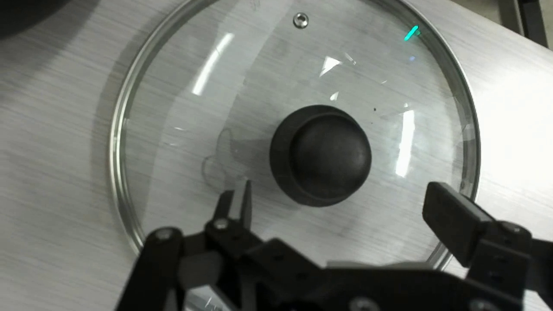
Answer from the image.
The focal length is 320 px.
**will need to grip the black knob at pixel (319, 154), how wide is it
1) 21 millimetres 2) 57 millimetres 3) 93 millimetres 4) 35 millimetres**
2)

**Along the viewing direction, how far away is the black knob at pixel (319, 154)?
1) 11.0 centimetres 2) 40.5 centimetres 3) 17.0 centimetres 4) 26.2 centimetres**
3)

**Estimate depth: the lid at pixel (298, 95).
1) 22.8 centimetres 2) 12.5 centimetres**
1)

